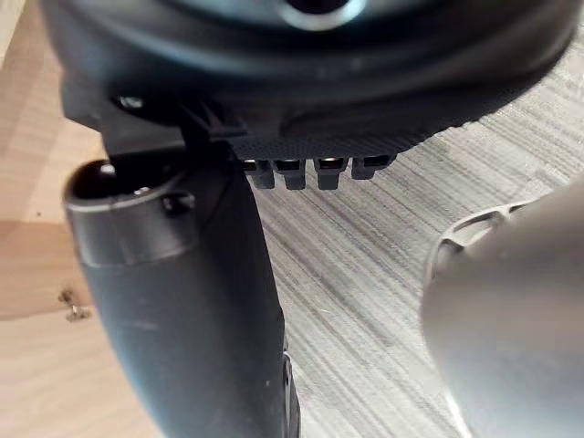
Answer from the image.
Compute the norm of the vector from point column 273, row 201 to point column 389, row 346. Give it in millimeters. around 394 mm
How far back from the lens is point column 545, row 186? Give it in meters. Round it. around 0.46 m
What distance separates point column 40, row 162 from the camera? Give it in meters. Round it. around 0.60 m
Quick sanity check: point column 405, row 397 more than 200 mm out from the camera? yes
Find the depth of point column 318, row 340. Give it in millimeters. around 600 mm
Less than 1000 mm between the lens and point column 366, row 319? yes
